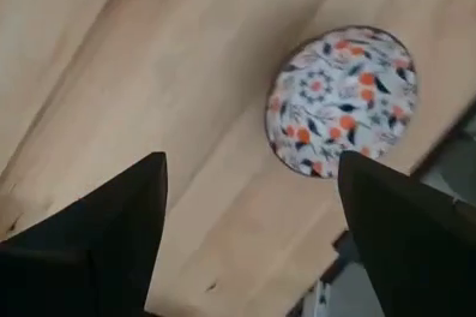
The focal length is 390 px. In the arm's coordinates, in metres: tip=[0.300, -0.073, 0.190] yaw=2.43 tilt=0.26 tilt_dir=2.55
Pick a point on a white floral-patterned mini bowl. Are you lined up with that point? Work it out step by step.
White floral-patterned mini bowl: pixel (342, 101)
Going straight down, the gripper lands at: (169, 49)
Error right in the picture ≈ 0.143 m
Error up in the picture ≈ -0.048 m
Picture right, in the arm's axes = (cos(yaw), sin(yaw)) = (cos(2.43), sin(2.43)) = (-0.757, 0.653)
Picture up, in the arm's axes = (-sin(yaw), cos(yaw)) = (-0.653, -0.757)
Move = error right · picture right + error up · picture up = 0.143 · (-0.757, 0.653) + (-0.048) · (-0.653, -0.757) = (-0.077, 0.130) m
Target = tip + move = (0.300, -0.073) + (-0.077, 0.130) = (0.223, 0.057) m
Distance to move = √((-0.077)² + 0.130²) = 0.151 m
Lined up (within 0.02 m)? 0.151 ≥ 0.02, so no
